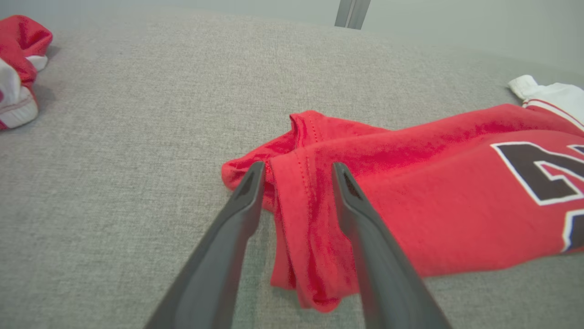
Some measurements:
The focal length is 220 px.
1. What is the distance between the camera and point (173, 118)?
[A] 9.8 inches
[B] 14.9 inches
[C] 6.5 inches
[C]
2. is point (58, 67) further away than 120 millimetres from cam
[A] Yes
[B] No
[A]
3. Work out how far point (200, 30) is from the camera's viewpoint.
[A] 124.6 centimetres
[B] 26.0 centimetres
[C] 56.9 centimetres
[B]
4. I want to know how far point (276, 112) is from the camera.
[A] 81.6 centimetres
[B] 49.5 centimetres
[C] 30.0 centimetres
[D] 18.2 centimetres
[D]
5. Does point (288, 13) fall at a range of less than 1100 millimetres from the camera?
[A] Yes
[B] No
[A]
